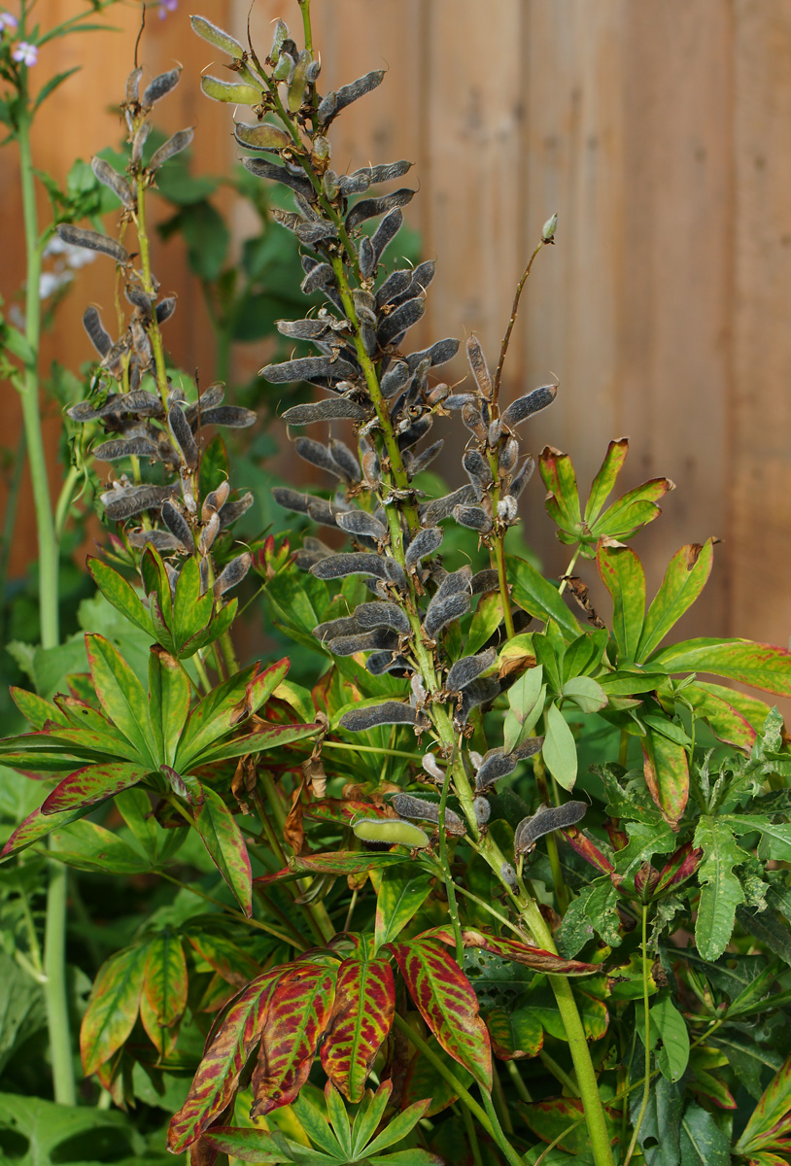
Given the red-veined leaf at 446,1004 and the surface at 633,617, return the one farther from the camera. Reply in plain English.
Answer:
The surface at 633,617 sits farther back.
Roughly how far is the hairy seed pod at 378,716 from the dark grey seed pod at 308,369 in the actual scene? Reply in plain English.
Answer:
Around 0.150m.
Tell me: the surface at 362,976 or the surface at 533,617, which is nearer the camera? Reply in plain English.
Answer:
The surface at 362,976 is closest.
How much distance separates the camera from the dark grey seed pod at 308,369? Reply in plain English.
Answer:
I'd estimate 0.563m.
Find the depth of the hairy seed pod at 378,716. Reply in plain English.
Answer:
Roughly 0.564m from the viewpoint.
